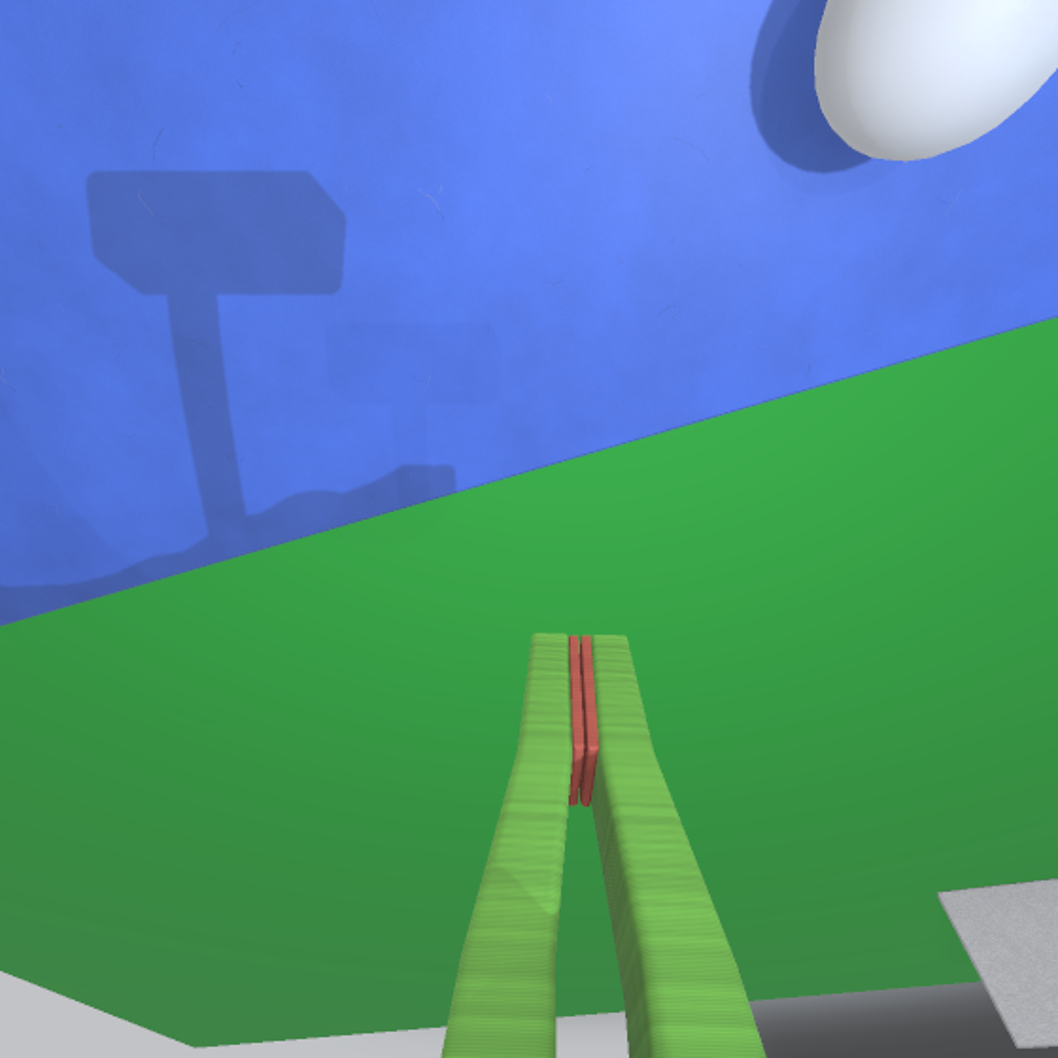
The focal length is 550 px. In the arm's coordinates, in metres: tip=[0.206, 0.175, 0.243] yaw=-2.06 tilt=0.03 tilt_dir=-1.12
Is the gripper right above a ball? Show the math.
Ball: at (930, 70)
Going straight down, the gripper lands at: (558, 407)
Error right in the image ≈ 0.092 m
Error up in the image ≈ 0.123 m
Image right, in the arm's axes = (cos(yaw), sin(yaw)) = (cos(-2.06), sin(-2.06)) = (-0.470, -0.883)
Image up, in the arm's axes = (-sin(yaw), cos(yaw)) = (0.883, -0.470)
Move = error right × image right + error up × image up = 0.092 × (-0.470, -0.883) + 0.123 × (0.883, -0.470) = (0.065, -0.139) m
Goal = tip + move = (0.206, 0.175) + (0.065, -0.139) = (0.271, 0.036) m
Length of the move = √(0.065² + (-0.139)²) = 0.153 m
Lined up (within 0.02 m)? 0.153 ≥ 0.02, so no
